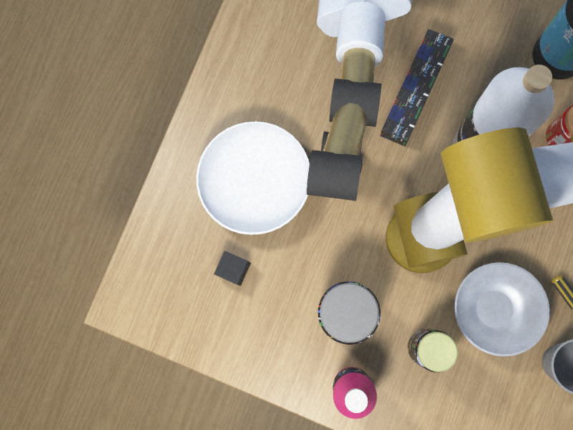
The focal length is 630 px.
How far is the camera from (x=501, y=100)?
0.806 m

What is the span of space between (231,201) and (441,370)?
1.420 feet

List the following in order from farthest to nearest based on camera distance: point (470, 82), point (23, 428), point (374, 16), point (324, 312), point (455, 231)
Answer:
1. point (23, 428)
2. point (470, 82)
3. point (324, 312)
4. point (374, 16)
5. point (455, 231)

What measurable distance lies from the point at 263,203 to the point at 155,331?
279 mm

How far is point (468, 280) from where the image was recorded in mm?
990

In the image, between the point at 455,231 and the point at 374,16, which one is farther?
the point at 374,16

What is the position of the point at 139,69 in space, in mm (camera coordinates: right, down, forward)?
(-479, -472, 2048)

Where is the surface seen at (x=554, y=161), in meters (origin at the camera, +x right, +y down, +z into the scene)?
(0.277, -0.055, 0.649)

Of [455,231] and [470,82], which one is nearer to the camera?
[455,231]

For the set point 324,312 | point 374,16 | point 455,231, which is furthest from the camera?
point 324,312

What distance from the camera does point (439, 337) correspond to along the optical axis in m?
0.897

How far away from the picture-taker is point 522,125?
2.664 feet

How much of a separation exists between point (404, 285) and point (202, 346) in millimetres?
347

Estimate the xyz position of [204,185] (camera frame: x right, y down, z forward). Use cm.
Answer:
(-13.7, -4.8, 104.8)

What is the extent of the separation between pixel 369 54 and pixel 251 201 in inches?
13.98

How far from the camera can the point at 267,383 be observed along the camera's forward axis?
1.021 m

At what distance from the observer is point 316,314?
1.032 metres

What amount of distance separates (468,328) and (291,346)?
0.929ft

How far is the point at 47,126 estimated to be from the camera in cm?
204.0

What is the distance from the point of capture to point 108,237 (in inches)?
77.46

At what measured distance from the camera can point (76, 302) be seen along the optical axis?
6.374 ft

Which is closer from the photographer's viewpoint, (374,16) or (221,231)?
(374,16)

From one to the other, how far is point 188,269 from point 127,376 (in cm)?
97.7
